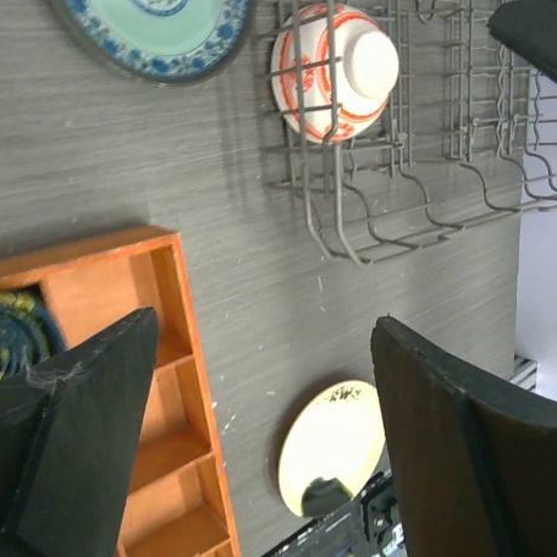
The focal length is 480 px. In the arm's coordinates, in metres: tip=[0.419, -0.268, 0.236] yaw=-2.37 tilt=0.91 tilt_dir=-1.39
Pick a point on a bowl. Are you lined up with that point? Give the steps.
Bowl: at (365, 73)
Going straight down, the gripper lands at: (96, 252)
Offset right in the picture ≈ 0.194 m
Offset up in the picture ≈ 0.125 m
Picture right, in the arm's axes = (cos(yaw), sin(yaw)) = (cos(-2.37), sin(-2.37)) = (-0.717, -0.697)
Picture up, in the arm's axes = (-sin(yaw), cos(yaw)) = (0.697, -0.717)
Move = offset right × picture right + offset up × picture up = 0.194 × (-0.717, -0.697) + 0.125 × (0.697, -0.717) = (-0.052, -0.225) m
New position = tip + move = (0.419, -0.268) + (-0.052, -0.225) = (0.367, -0.493) m
Length of the move = √((-0.052)² + (-0.225)²) = 0.231 m
Lined up (within 0.02 m)? 0.231 ≥ 0.02, so no
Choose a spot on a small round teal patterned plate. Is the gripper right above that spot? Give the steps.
Small round teal patterned plate: at (165, 26)
Going straight down, the gripper lands at: (96, 252)
Offset right in the picture ≈ 0.064 m
Offset up in the picture ≈ 0.150 m
Picture right, in the arm's axes = (cos(yaw), sin(yaw)) = (cos(-2.37), sin(-2.37)) = (-0.717, -0.697)
Picture up, in the arm's axes = (-sin(yaw), cos(yaw)) = (0.697, -0.717)
Move = offset right × picture right + offset up × picture up = 0.064 × (-0.717, -0.697) + 0.150 × (0.697, -0.717) = (0.059, -0.152) m
New position = tip + move = (0.419, -0.268) + (0.059, -0.152) = (0.478, -0.420) m
Length of the move = √(0.059² + (-0.152)²) = 0.163 m
Lined up (within 0.02 m)? 0.163 ≥ 0.02, so no
